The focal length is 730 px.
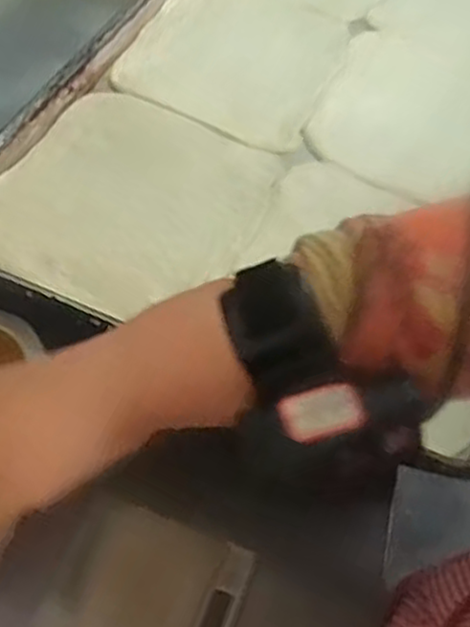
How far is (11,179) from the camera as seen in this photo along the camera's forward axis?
53.6 cm

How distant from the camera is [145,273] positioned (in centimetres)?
49.7

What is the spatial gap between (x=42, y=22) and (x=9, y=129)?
0.744 ft

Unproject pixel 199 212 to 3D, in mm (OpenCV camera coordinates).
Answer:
(-26, -75, 538)

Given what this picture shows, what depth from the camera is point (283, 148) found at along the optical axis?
0.568 metres

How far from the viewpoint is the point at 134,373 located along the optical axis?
11.65 inches

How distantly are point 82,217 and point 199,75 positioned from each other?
0.591 ft

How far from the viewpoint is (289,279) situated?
301 mm

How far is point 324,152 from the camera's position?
1.867ft

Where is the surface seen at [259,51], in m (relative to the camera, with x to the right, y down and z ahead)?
(0.022, -0.237, 0.636)

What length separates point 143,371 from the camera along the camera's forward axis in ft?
0.972

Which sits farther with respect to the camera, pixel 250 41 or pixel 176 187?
pixel 250 41

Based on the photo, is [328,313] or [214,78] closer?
[328,313]

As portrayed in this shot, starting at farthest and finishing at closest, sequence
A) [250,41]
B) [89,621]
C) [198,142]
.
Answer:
[250,41], [198,142], [89,621]

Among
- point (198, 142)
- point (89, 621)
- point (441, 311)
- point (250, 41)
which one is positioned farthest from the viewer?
point (250, 41)

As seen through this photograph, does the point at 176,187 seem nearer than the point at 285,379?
No

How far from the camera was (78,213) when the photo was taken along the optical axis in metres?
0.528

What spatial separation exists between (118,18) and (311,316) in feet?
1.466

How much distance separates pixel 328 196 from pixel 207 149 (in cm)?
10.6

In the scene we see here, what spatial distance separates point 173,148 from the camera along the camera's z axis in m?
0.569

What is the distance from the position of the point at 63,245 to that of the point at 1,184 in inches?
2.96

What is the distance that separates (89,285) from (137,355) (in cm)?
20.5

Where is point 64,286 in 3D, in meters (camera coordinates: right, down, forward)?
(-0.113, -0.019, 0.488)
